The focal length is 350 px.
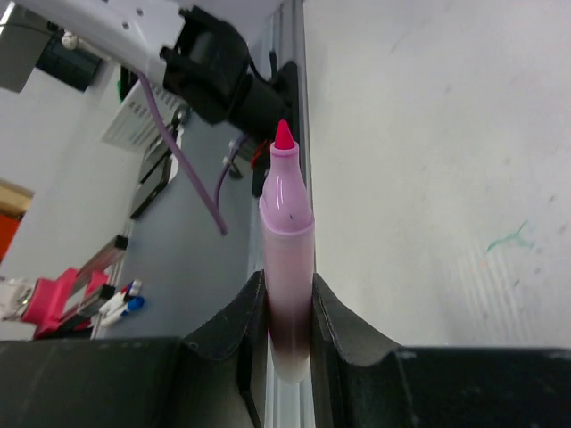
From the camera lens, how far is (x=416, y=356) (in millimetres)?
33

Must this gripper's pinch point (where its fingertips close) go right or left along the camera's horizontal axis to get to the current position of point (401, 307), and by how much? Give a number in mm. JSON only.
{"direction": "right", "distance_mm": 73}

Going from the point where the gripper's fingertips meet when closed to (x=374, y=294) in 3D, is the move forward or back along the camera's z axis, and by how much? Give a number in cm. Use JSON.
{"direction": "forward", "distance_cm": 10.1}

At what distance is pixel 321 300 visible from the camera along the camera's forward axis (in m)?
0.10

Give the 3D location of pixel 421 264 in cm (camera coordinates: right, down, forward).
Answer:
(8.5, 3.0, 23.2)

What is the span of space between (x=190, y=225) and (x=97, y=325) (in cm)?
29.7

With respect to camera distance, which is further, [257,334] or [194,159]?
[194,159]

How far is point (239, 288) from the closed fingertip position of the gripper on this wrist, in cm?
23.8

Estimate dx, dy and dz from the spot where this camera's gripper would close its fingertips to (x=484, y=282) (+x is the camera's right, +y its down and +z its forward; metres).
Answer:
(0.111, 0.018, 0.050)

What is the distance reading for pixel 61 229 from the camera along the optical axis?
1.92 metres

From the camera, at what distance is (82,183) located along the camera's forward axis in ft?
6.84

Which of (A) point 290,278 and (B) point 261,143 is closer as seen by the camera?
(A) point 290,278

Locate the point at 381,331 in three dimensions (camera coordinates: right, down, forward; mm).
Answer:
(60, 75, 235)

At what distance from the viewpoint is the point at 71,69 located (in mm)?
2448

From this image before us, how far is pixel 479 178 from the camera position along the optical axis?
224 millimetres

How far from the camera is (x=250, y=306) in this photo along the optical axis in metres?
0.10

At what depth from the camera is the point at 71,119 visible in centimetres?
231.8

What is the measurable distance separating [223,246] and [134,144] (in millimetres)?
606

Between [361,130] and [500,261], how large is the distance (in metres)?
0.18

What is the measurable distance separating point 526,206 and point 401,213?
8.1cm

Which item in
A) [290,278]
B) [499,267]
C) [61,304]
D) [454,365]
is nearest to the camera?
[454,365]

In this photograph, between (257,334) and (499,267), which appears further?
(499,267)

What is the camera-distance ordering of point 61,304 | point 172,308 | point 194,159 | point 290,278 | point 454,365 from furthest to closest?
point 61,304, point 194,159, point 172,308, point 290,278, point 454,365

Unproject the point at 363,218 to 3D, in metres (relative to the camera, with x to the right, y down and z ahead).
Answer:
(0.058, -0.001, 0.285)

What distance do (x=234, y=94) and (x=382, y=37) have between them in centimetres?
16.4

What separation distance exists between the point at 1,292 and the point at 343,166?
678 mm

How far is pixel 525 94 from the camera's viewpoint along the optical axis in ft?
0.73
